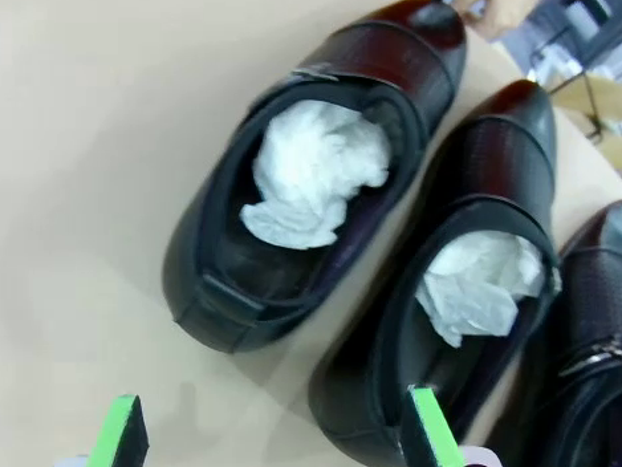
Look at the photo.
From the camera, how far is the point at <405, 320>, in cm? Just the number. 18.9
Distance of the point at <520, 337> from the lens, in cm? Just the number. 21.1
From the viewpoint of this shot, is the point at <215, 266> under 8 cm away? no
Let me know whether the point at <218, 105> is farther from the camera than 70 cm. no
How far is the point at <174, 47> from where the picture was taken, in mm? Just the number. 281
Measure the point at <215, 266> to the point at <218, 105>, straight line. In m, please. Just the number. 0.134
